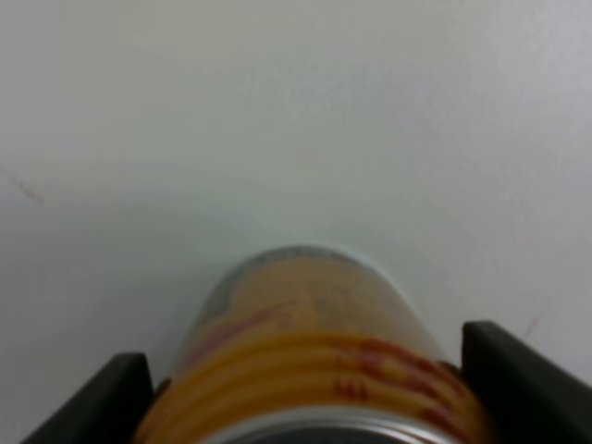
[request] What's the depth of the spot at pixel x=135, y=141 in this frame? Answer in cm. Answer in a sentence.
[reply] It's about 14.6 cm away.
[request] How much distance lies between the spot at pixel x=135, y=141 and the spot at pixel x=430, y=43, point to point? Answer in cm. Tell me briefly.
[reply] 8.0 cm
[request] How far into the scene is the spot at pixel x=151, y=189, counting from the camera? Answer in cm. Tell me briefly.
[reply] 14.7 cm from the camera.
